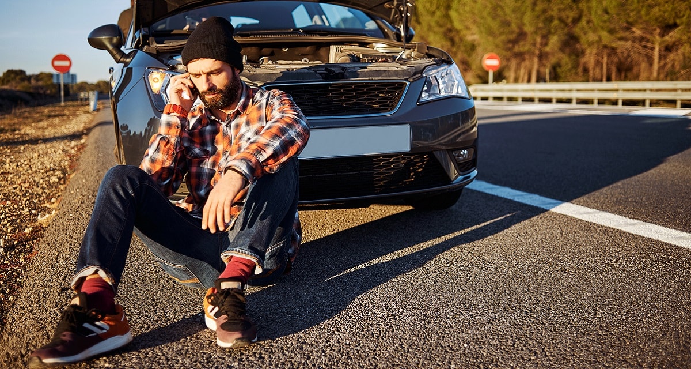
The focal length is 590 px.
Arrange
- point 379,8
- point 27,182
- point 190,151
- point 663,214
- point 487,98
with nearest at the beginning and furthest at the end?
point 190,151 → point 663,214 → point 379,8 → point 27,182 → point 487,98

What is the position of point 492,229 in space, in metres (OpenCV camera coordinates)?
(0.87, 0.27, 3.47)

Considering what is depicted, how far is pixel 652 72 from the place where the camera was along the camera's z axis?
84.0 feet

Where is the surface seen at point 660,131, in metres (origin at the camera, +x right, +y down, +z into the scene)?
(4.70, -0.80, 8.76)

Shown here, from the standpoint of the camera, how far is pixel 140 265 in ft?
9.60

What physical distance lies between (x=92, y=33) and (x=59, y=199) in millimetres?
1679

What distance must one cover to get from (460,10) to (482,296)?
41428 mm

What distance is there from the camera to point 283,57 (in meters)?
4.33

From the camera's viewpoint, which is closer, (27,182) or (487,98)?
(27,182)

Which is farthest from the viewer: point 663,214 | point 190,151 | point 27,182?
point 27,182

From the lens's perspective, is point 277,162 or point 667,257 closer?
point 277,162

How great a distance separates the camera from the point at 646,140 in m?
7.69

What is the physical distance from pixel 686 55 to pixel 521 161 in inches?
837

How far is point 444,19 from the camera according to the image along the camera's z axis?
149 feet

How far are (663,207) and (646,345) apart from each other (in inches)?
92.4

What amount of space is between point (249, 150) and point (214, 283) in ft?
1.72

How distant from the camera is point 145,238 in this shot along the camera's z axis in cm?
224

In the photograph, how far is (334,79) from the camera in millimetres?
3141

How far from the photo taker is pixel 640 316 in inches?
86.4

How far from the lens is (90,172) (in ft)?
19.8

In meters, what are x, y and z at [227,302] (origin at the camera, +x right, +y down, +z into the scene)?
(-0.41, 0.41, 2.04)

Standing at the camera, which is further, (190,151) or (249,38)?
(249,38)

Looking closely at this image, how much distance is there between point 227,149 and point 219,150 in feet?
0.13
